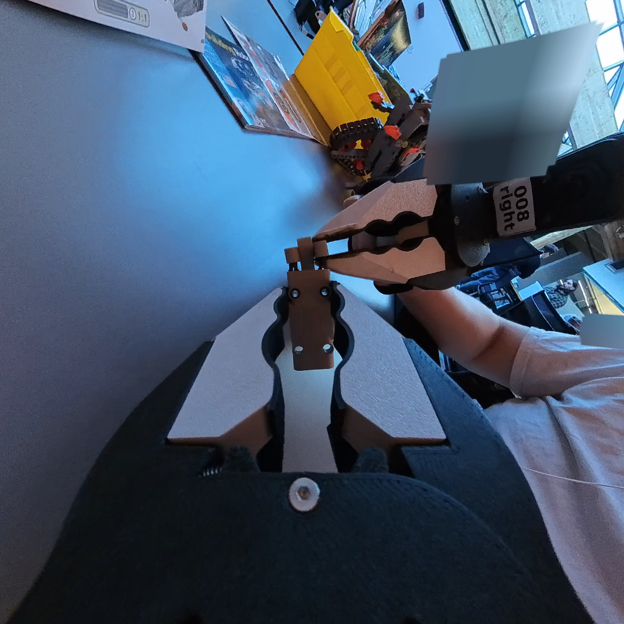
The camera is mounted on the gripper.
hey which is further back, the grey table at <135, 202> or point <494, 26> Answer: Point <494, 26>.
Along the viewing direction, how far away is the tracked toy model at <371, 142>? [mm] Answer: 462 millimetres.
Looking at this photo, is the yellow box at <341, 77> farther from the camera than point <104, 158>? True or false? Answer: True.
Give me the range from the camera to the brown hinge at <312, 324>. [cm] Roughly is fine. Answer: 14 centimetres.
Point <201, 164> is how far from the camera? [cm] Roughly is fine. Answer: 20 centimetres.
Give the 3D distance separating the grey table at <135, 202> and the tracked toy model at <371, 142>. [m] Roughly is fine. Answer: 0.45 metres.
